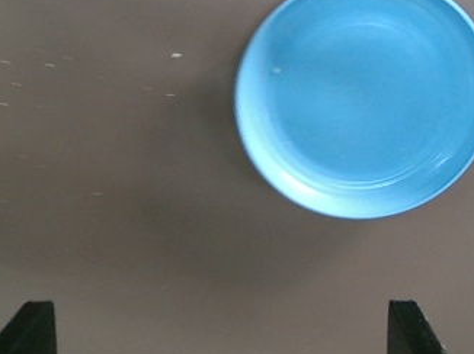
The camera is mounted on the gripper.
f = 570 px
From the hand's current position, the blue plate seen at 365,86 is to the right.
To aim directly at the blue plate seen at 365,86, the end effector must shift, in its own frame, up.
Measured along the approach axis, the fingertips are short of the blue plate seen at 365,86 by 29 cm.
